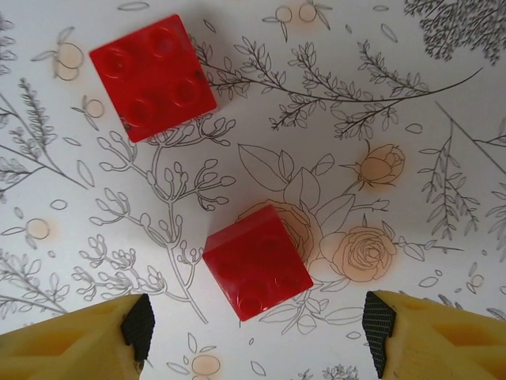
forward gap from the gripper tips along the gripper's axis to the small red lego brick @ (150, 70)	3.4cm
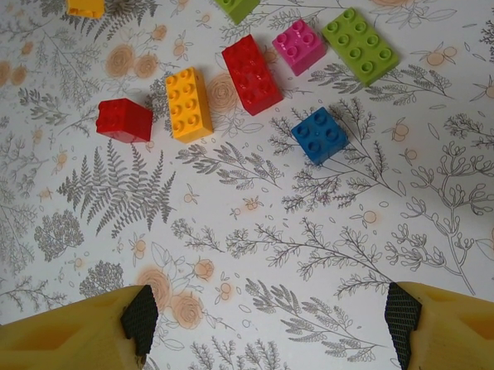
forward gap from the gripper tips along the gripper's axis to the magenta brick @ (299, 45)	21.5cm
